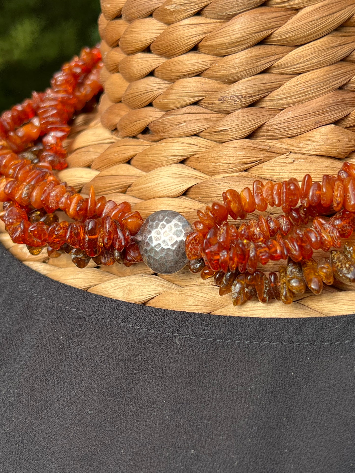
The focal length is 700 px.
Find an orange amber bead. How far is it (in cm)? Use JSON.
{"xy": [312, 276], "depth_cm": 22.7}
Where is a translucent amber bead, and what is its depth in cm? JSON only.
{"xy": [284, 286], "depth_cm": 23.0}
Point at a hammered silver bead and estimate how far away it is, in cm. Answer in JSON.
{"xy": [163, 241], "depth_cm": 24.1}
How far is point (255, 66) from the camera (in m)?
0.240
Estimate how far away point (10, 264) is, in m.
0.277
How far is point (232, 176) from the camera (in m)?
0.248
